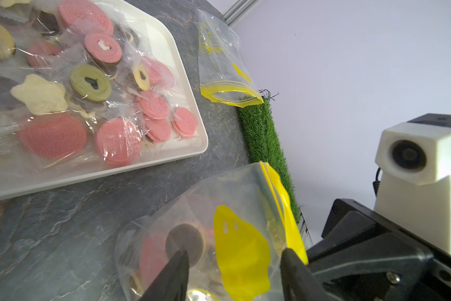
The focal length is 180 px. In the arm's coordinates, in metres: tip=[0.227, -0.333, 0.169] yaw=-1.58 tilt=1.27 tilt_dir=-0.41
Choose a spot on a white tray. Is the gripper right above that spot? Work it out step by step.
White tray: at (18, 186)
Going straight down, the gripper lands at: (106, 273)
Offset right in the picture ≈ -0.085 m
Offset up in the picture ≈ 0.050 m
Picture right, in the arm's axes = (cos(yaw), sin(yaw)) = (cos(-1.58), sin(-1.58)) = (-0.009, -1.000)
Picture up, in the arm's axes = (-sin(yaw), cos(yaw)) = (1.000, -0.009)
Move = offset right · picture right + offset up · picture up = -0.085 · (-0.009, -1.000) + 0.050 · (1.000, -0.009) = (0.051, 0.085) m
New position = tip + move = (0.227, -0.333) + (0.051, 0.085) = (0.278, -0.248) m
Distance to move = √(0.051² + 0.085²) = 0.099 m
Lined up (within 0.02 m)? 0.099 ≥ 0.02, so no
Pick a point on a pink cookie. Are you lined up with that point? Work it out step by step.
Pink cookie: at (185, 122)
Going straight down, the gripper lands at: (106, 273)
Offset right in the picture ≈ 0.037 m
Offset up in the picture ≈ 0.198 m
Picture right, in the arm's axes = (cos(yaw), sin(yaw)) = (cos(-1.58), sin(-1.58)) = (-0.009, -1.000)
Picture up, in the arm's axes = (-sin(yaw), cos(yaw)) = (1.000, -0.009)
Move = offset right · picture right + offset up · picture up = 0.037 · (-0.009, -1.000) + 0.198 · (1.000, -0.009) = (0.198, -0.039) m
New position = tip + move = (0.227, -0.333) + (0.198, -0.039) = (0.425, -0.372) m
Distance to move = √(0.198² + (-0.039)²) = 0.202 m
Lined up (within 0.02 m)? 0.202 ≥ 0.02, so no
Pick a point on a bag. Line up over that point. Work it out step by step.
Bag: at (228, 86)
Going straight down, the gripper lands at: (106, 273)
Offset right in the picture ≈ 0.098 m
Offset up in the picture ≈ 0.326 m
Picture right, in the arm's axes = (cos(yaw), sin(yaw)) = (cos(-1.58), sin(-1.58)) = (-0.009, -1.000)
Picture up, in the arm's axes = (-sin(yaw), cos(yaw)) = (1.000, -0.009)
Move = offset right · picture right + offset up · picture up = 0.098 · (-0.009, -1.000) + 0.326 · (1.000, -0.009) = (0.325, -0.101) m
New position = tip + move = (0.227, -0.333) + (0.325, -0.101) = (0.552, -0.434) m
Distance to move = √(0.325² + (-0.101)²) = 0.340 m
Lined up before moving (within 0.02 m)? 0.340 ≥ 0.02, so no
